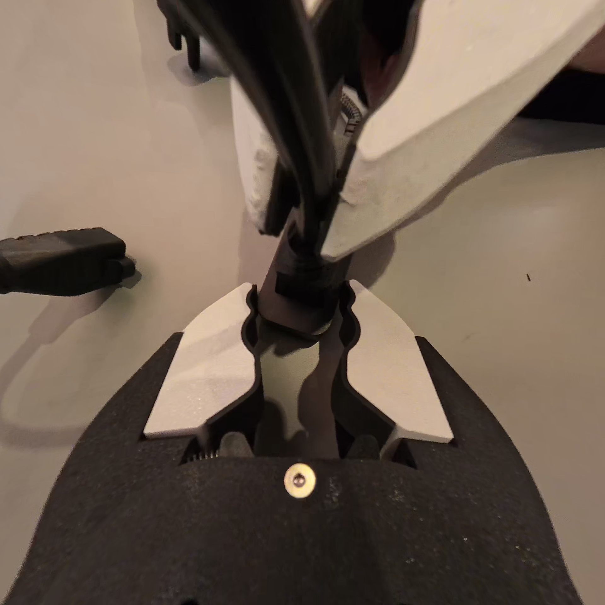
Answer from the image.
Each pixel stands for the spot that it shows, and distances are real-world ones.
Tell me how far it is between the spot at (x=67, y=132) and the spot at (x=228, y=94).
About 0.111m.
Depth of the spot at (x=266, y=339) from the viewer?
About 0.141m.
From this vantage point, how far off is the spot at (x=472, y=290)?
About 0.152m.
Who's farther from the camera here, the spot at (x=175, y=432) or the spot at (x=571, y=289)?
The spot at (x=571, y=289).
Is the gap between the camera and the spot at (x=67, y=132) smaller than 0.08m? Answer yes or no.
No.
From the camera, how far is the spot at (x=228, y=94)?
About 0.183m.
